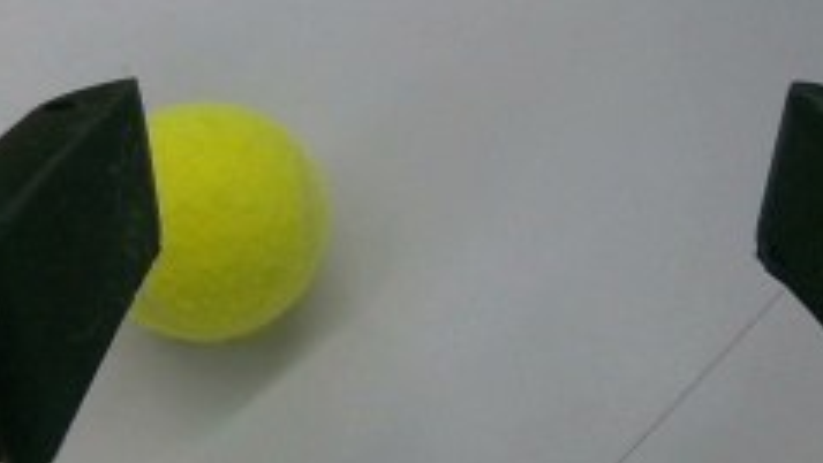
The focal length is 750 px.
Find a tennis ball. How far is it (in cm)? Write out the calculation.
Location: (236, 219)
Edges: (223, 340), (244, 109)
Apparent size = √((244 − 223)² + (340 − 109)²) = 232 px
Real size ≈ 6.1 cm
Distance from the camera = focal length × real size / apparent size = 750 × 6.1 / 232 = 19.7 cm
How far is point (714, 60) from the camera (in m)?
0.31
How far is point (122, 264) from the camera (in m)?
0.09
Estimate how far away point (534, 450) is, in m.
0.22
